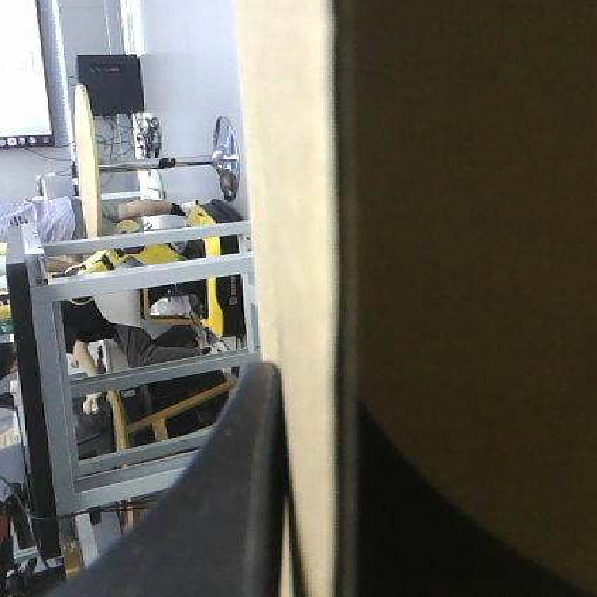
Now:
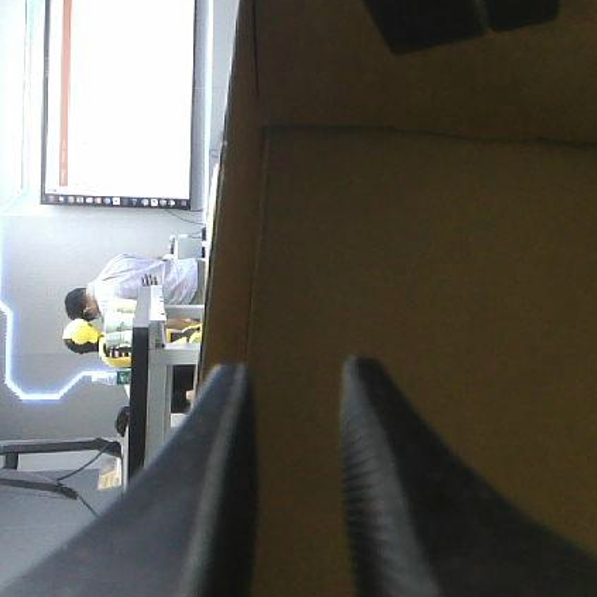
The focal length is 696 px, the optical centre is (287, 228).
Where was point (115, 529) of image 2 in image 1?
on the gripper
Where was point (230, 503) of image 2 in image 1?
on the gripper
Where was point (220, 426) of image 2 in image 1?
on the gripper
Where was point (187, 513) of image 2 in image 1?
on the gripper
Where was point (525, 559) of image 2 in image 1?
on the gripper
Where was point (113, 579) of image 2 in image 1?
on the gripper
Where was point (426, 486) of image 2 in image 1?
on the gripper
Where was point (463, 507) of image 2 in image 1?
on the gripper
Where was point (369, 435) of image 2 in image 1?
on the gripper
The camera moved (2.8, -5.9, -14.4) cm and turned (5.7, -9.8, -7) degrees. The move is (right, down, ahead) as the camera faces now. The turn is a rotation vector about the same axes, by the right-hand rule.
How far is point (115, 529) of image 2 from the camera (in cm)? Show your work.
Match in image 1: it moves with the camera, so can't triangulate
Depth by eye ≈ 7.1 cm
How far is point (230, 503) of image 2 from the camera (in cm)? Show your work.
Match in image 1: it moves with the camera, so can't triangulate
Depth by eye ≈ 8.6 cm
